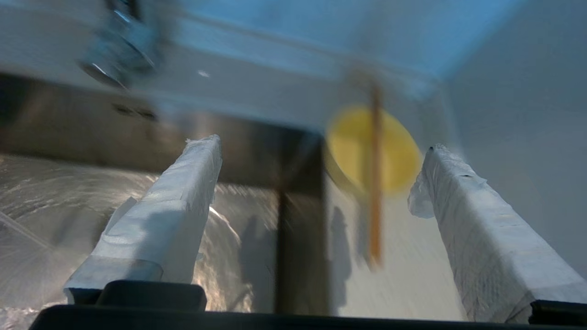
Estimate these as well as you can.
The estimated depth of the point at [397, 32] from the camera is 41.0 centimetres.
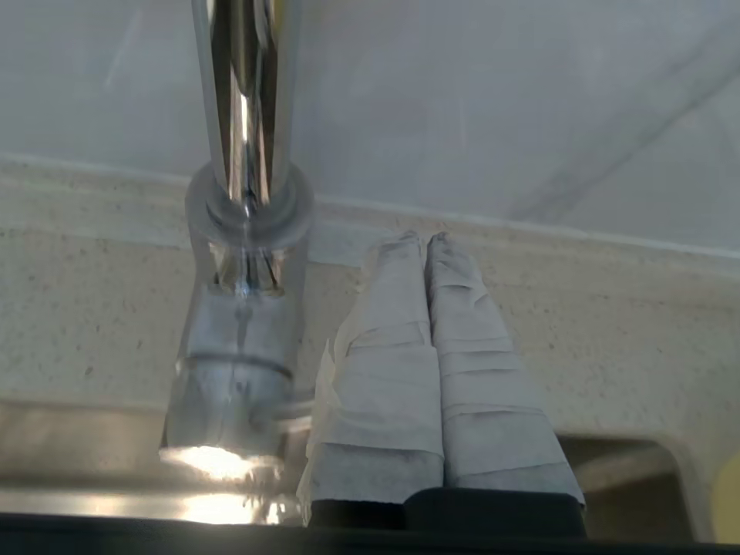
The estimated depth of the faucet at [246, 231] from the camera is 17.4 centimetres.
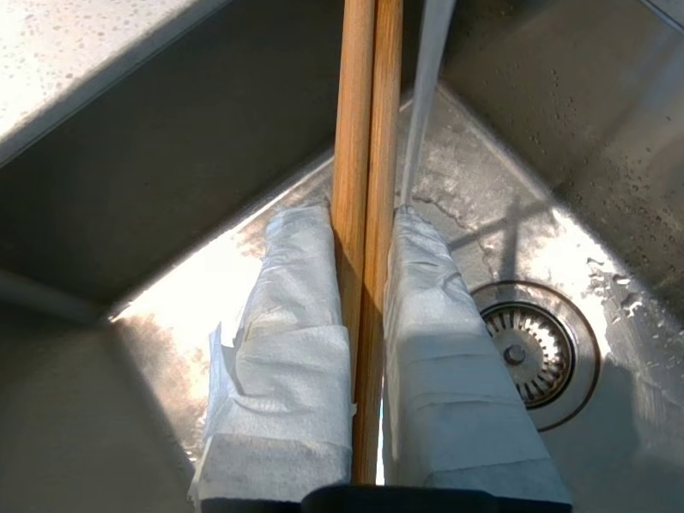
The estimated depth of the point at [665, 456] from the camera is 41.3 centimetres.
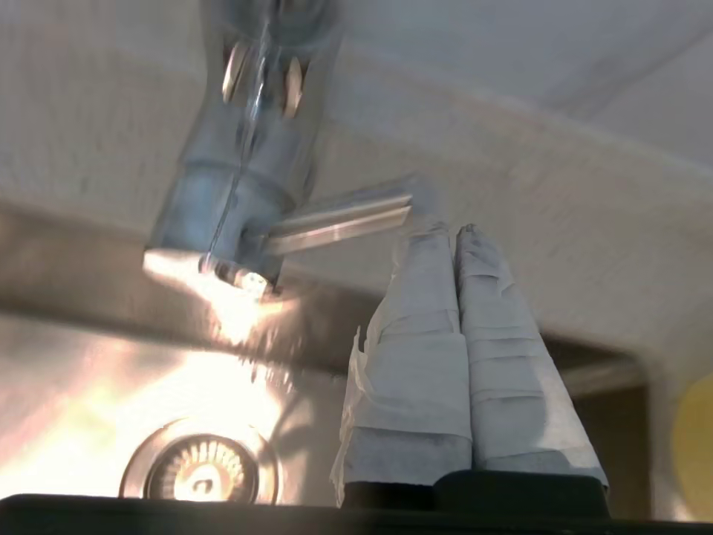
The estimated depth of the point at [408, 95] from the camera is 26.4 centimetres.
